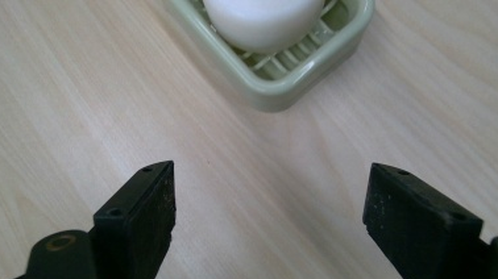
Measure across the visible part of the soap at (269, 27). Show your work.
Actual size: about 5.0 cm
Edges: (215, 27), (311, 27)
Size in the image = 311 - 215 = 96 px
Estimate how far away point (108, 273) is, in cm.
6.8
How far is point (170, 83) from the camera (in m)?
0.191
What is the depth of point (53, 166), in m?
0.196
